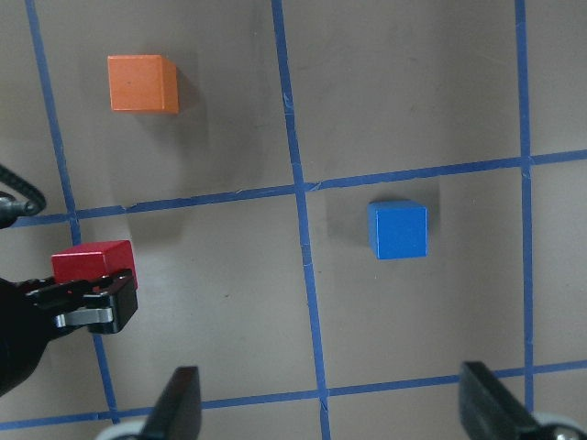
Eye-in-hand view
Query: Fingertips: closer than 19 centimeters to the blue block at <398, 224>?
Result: no
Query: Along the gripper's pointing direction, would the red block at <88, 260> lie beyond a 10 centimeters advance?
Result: yes
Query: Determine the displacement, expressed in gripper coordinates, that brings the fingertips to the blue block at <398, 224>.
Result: 8.5 centimeters right, 2.6 centimeters up, 25.0 centimeters forward
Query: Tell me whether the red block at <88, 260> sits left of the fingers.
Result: yes
